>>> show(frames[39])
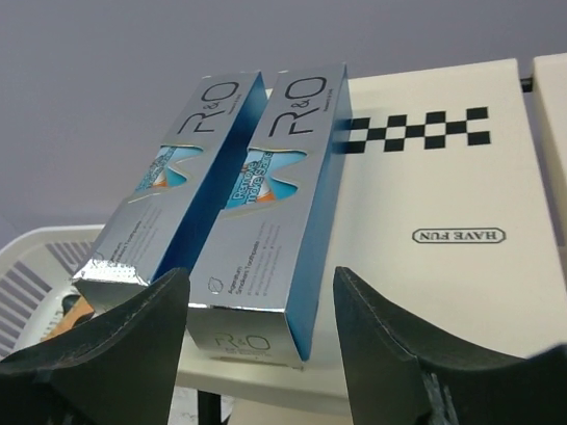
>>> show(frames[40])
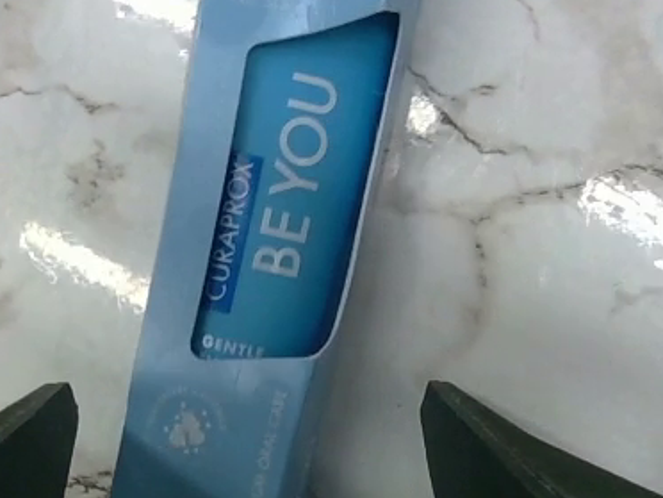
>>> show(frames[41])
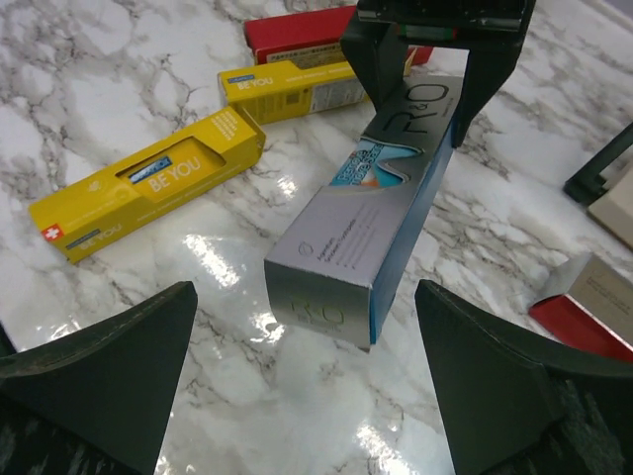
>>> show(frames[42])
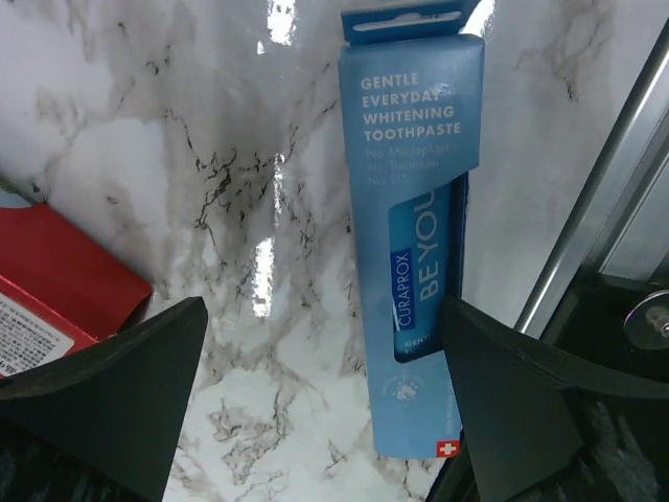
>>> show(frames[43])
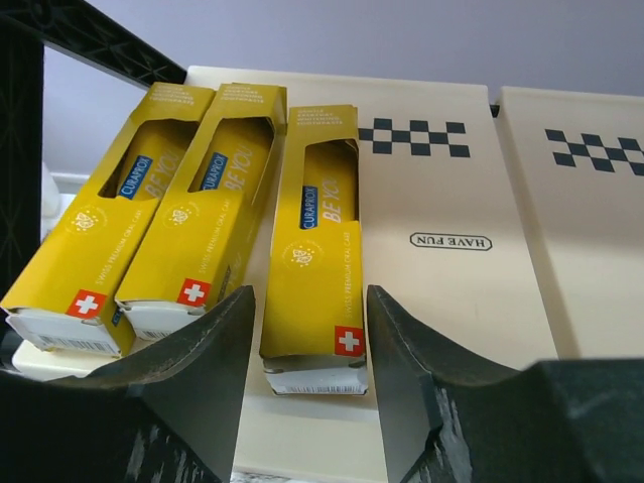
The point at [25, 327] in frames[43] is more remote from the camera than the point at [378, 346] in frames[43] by 3 cm.
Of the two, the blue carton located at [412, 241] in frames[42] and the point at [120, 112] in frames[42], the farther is the point at [120, 112] in frames[42].
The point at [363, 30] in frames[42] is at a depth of 11 cm.
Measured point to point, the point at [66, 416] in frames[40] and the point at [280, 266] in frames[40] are 6 cm apart.
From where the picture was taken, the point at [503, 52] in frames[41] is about 19 cm away.
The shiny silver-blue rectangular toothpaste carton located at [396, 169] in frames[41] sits 19 cm from the camera.
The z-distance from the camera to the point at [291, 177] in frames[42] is 15 cm.
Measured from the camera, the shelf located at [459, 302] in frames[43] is 18 cm away.
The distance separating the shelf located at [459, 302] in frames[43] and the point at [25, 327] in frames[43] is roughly 18 cm.
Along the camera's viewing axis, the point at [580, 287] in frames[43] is 19 cm out.
